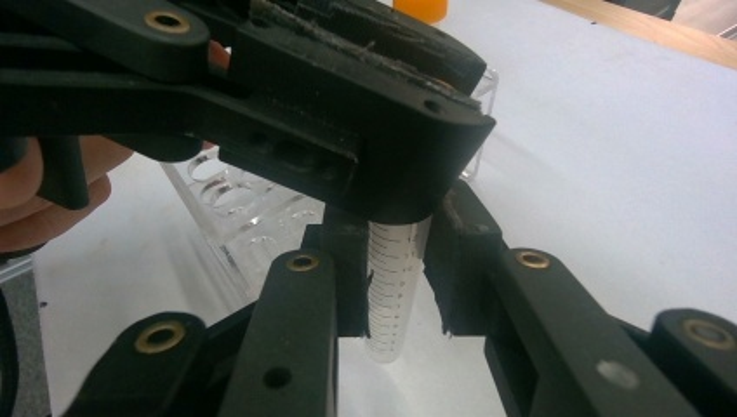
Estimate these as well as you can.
From the camera, how far is the point at (602, 148)? In centimetres, please. Answer in JSON.
Answer: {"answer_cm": 25.2}
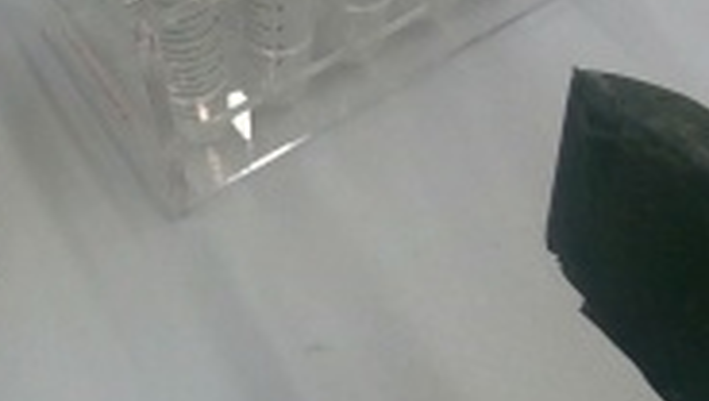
From the camera, how far is the point at (630, 13)? In centimetres, please. Answer in JSON.
Answer: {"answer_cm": 24.5}
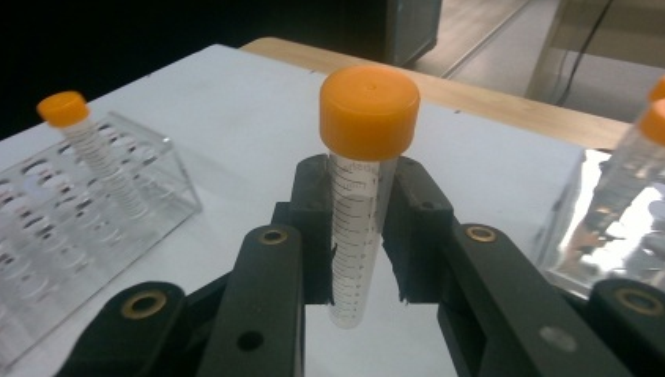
From the camera, how far is the point at (87, 246)? In centimetres, please. Answer in JSON.
Answer: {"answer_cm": 22.0}
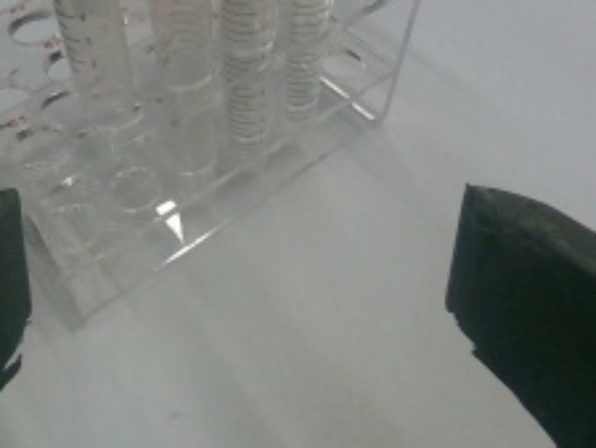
From the camera, how far is the point at (311, 107)? In centimetres, please. Answer in JSON.
Answer: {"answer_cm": 21.6}
